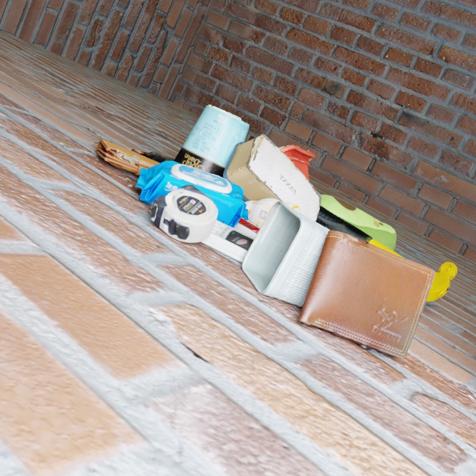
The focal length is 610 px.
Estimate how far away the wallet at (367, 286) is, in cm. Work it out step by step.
Endpoints: (313, 273), (421, 313)
Real size ≈ 11.7 cm
Apparent size = sqrt((421 - 313)^2 + (313 - 273)^2) = 115 px
Depth = focal length * real size / apparent size = 610 * 11.7 / 115 = 62.1 cm
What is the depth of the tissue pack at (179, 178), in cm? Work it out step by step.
Endpoints: (136, 181), (247, 211)
Real size ≈ 15.5 cm
Apparent size = sqrt((247 - 136)^2 + (211 - 181)^2) = 115 px
Depth = focal length * real size / apparent size = 610 * 15.5 / 115 = 82.2 cm
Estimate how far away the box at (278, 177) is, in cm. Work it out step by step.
Endpoints: (238, 145), (315, 220)
Real size ≈ 17.4 cm
Apparent size = sqrt((315 - 238)^2 + (220 - 145)^2) = 107 px
Depth = focal length * real size / apparent size = 610 * 17.4 / 107 = 99.2 cm
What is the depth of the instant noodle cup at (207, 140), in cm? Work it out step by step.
Endpoints: (230, 112), (197, 168)
Real size ≈ 10.7 cm
Apparent size = sqrt((230 - 197)^2 + (168 - 112)^2) = 65 px
Depth = focal length * real size / apparent size = 610 * 10.7 / 65 = 100.4 cm
